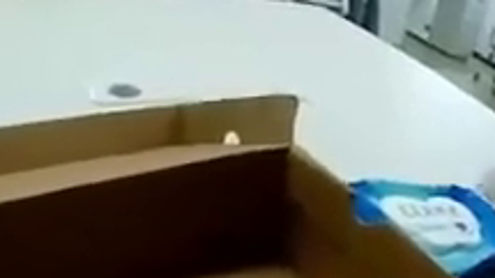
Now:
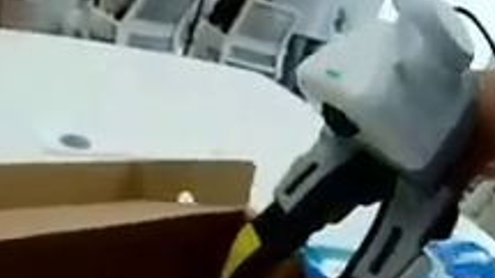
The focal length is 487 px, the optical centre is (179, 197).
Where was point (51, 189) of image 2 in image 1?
[93, 141]
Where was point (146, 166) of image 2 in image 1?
[189, 109]
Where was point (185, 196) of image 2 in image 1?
[231, 136]
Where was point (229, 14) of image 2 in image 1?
out of view
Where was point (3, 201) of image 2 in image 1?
[44, 158]
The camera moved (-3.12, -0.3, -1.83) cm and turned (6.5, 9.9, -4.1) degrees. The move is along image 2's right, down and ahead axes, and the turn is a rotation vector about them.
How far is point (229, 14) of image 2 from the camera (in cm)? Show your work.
In image 1: out of view, so can't triangulate
Depth by eye ≈ 330.4 cm
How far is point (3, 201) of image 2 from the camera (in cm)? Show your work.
In image 1: (44, 158)
Lens distortion: too large to triangulate
Depth by eye ≈ 39.7 cm
